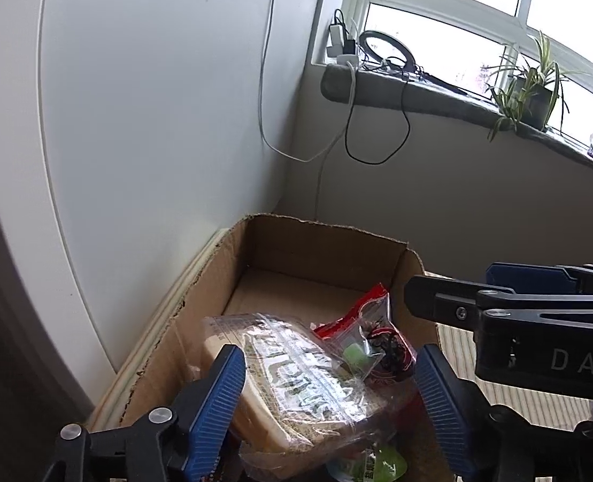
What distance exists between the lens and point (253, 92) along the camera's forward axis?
16.18 inches

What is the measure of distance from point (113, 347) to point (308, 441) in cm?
17.1

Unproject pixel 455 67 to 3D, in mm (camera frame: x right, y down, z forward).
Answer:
(667, -773, 1169)

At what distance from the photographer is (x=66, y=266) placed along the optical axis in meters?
0.157

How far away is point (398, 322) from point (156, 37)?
1.010 ft

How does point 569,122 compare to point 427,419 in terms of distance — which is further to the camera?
point 569,122

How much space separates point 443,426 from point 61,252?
0.195 m

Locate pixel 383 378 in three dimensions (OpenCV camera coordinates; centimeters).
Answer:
(5.3, 8.5, 18.7)

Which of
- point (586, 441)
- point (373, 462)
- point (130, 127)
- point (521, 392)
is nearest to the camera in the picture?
point (586, 441)

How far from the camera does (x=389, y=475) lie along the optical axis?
5.95 inches

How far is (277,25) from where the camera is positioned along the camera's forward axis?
0.406 metres

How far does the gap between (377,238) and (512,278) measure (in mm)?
156

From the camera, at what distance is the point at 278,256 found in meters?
0.330

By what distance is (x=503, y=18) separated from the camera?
0.966 m

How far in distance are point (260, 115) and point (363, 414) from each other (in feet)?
1.392

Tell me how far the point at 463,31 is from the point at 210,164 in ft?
4.505

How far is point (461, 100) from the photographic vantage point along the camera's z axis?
592 mm

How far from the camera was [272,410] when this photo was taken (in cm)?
15.0

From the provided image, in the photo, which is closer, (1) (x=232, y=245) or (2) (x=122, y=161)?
(2) (x=122, y=161)

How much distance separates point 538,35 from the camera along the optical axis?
0.951 metres

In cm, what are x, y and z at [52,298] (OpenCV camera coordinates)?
(-13.8, 2.8, 14.5)

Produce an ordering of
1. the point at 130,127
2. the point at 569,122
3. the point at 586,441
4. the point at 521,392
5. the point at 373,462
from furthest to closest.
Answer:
1. the point at 569,122
2. the point at 521,392
3. the point at 130,127
4. the point at 373,462
5. the point at 586,441

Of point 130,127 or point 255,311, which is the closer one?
point 130,127
